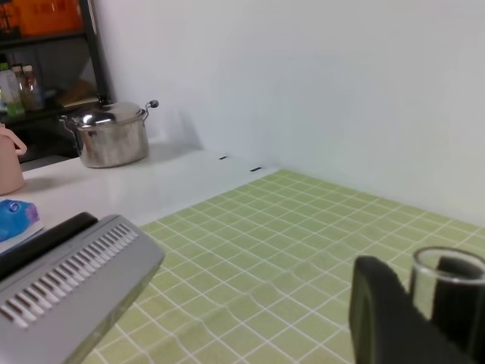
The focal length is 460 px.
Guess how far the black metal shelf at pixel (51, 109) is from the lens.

approximately 184.2 cm

